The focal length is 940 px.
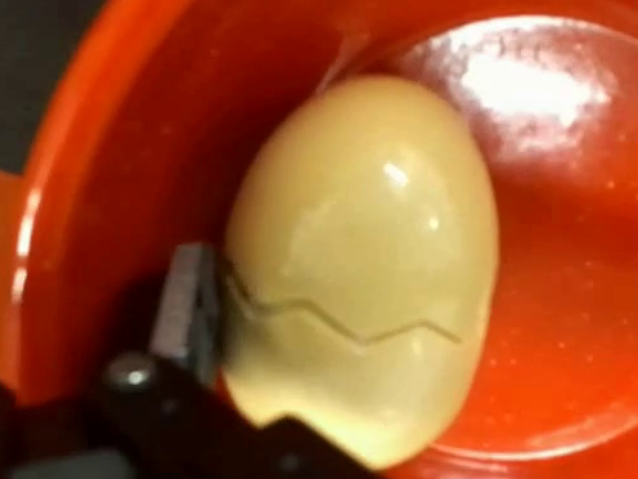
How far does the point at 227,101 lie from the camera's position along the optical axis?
6.06 inches

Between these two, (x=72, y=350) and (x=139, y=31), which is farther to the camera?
(x=72, y=350)

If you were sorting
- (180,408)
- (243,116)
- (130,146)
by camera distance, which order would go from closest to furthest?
(180,408), (130,146), (243,116)

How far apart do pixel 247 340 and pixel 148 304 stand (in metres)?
0.018

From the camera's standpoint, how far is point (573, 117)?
17.4cm

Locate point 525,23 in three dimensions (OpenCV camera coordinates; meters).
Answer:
(0.037, -0.039, 0.169)

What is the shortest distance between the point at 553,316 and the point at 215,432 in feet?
0.332

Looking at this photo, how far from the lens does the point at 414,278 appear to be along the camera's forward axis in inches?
5.96

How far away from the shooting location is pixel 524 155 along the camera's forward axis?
17.7 centimetres

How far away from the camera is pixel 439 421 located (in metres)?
0.162

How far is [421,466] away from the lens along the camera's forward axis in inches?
7.81

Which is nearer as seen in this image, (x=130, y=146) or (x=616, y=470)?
(x=130, y=146)

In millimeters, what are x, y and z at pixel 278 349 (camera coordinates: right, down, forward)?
(-7, 18, 156)

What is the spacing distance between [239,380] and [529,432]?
68 mm

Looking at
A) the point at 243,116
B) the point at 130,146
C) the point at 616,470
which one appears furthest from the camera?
the point at 616,470

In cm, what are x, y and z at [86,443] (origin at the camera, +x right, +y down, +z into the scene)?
(-2.7, 2.4, 11.2)

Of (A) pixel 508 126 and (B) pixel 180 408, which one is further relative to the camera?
(A) pixel 508 126

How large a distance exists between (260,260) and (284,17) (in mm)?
39

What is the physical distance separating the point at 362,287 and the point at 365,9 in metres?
0.047

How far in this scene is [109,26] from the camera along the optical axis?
0.392ft

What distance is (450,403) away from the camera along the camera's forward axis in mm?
162

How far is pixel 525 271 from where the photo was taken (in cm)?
18.4

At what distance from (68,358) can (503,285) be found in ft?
0.283
